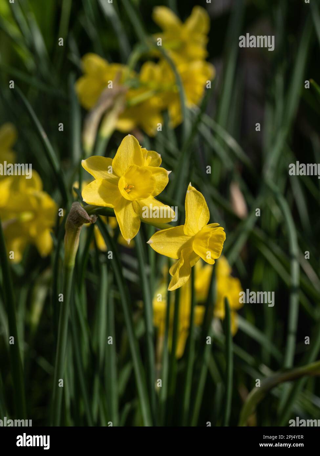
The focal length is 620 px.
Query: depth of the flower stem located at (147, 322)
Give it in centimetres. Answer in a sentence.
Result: The flower stem located at (147, 322) appears at a camera distance of 38cm.
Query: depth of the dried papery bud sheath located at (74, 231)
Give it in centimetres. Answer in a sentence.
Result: Measured from the camera, the dried papery bud sheath located at (74, 231) is 29cm away.
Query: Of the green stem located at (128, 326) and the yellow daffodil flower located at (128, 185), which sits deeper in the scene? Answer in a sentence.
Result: Of the green stem located at (128, 326) and the yellow daffodil flower located at (128, 185), the camera is farther from the green stem.
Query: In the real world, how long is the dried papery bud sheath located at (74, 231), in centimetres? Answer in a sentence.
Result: The span of the dried papery bud sheath located at (74, 231) along its longest direction is 3cm.
